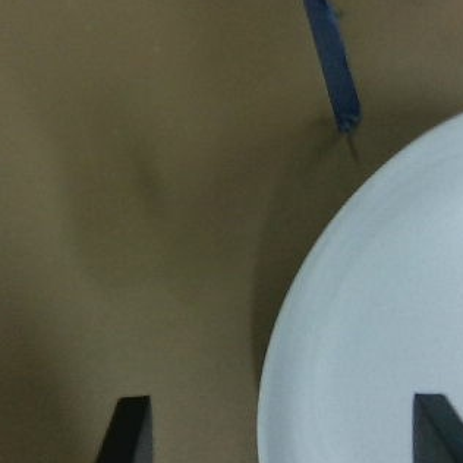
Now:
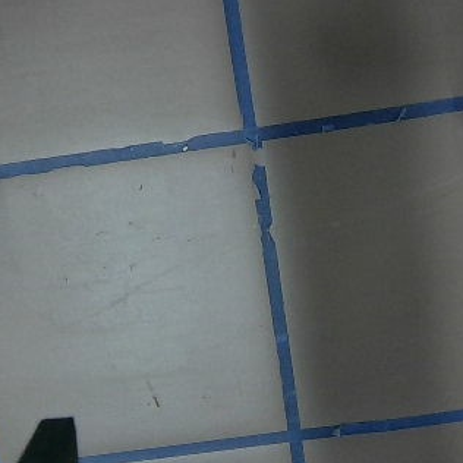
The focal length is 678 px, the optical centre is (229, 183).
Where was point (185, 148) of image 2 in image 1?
out of view
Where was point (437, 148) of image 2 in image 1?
out of view
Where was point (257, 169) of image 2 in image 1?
out of view
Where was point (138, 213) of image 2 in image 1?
out of view
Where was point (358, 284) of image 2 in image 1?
out of view
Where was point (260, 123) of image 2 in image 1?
out of view
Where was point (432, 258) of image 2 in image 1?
out of view
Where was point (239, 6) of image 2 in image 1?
out of view
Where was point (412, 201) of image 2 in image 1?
out of view
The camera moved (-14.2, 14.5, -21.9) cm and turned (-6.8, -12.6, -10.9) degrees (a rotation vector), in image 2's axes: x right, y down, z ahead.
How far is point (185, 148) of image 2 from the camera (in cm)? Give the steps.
Same point in image 1: out of view, so can't triangulate
Estimated depth: about 47.8 cm
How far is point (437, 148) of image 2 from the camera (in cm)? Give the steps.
Same point in image 1: out of view, so can't triangulate
Estimated depth: about 47.5 cm
